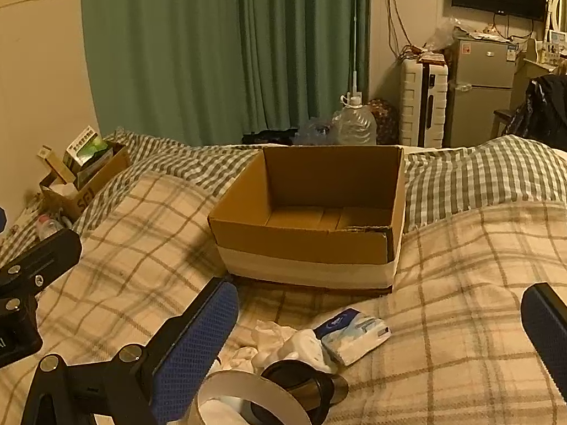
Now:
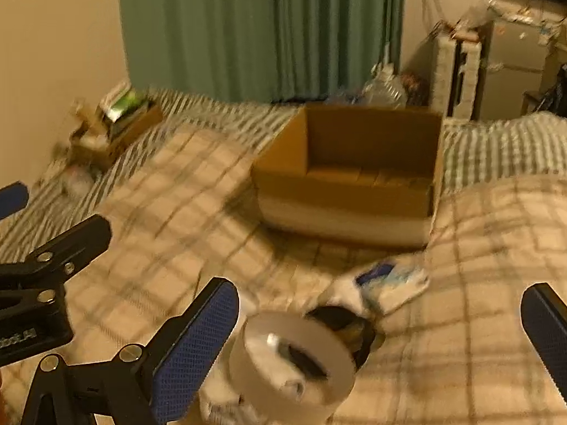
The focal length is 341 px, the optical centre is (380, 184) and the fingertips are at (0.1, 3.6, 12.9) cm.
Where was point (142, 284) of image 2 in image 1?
[108, 342]
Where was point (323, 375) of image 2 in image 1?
out of view
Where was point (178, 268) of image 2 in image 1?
[142, 324]
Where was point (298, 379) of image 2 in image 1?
out of view
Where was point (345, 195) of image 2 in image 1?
[303, 241]
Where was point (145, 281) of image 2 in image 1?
[110, 338]
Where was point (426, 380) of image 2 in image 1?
out of view
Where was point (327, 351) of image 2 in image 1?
[286, 410]
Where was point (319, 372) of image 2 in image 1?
out of view
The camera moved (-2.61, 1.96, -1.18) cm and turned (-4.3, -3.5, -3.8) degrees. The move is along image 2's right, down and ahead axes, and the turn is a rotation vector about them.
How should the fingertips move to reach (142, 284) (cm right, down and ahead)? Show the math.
In image 1: (108, 342)
Lens distortion: too large to triangulate
Depth by eye ≈ 25.6 cm
Right of the camera ≈ -22.8 cm
Down from the camera ≈ 9.6 cm
From the fingertips = (right, down, depth) - fingertips = (-22.8, 9.6, 25.6) - (0.1, 3.6, 12.9) = (-22.9, 6.0, 12.7) cm
Between the fingers? no
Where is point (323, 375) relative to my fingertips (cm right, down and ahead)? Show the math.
In image 1: out of view, so can't triangulate
Depth by eye ≈ 20.6 cm
Right of the camera ≈ -3.9 cm
Down from the camera ≈ 13.2 cm
From the fingertips = (right, down, depth) - fingertips = (-3.9, 13.2, 20.6) - (0.1, 3.6, 12.9) = (-4.0, 9.6, 7.7) cm
Between the fingers? no
